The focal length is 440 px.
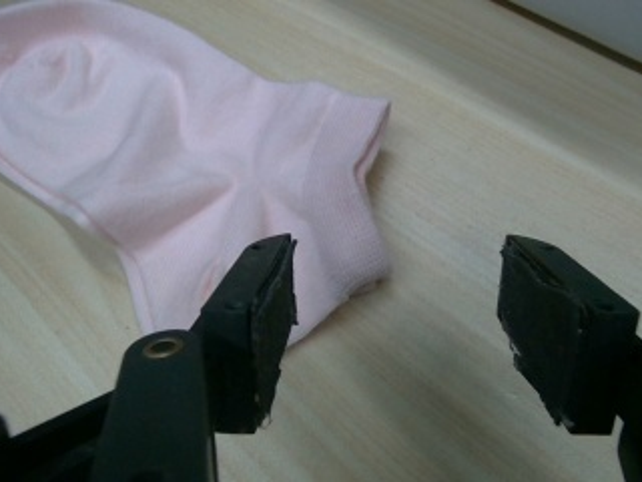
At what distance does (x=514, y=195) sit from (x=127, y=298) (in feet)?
0.425

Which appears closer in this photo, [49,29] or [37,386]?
[37,386]

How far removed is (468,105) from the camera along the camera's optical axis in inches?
5.94

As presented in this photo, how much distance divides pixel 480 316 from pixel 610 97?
0.316ft

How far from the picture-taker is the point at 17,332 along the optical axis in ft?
0.460

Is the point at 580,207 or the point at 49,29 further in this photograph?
the point at 49,29

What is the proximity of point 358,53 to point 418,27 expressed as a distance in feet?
0.085

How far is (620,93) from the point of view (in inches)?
5.88

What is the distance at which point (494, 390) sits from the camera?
4.87 inches

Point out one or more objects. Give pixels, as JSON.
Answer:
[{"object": "sock", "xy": [167, 171]}]

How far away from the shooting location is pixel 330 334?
131 millimetres

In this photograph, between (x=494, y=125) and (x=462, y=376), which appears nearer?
(x=462, y=376)

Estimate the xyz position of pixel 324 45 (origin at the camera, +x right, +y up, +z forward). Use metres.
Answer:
(0.001, 0.073, 0.163)

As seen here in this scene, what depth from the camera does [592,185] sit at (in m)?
0.139

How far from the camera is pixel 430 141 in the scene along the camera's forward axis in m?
0.148

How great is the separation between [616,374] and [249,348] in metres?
0.054

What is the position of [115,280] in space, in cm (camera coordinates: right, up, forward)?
(-6.5, -1.2, 14.5)

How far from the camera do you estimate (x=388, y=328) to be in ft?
0.429
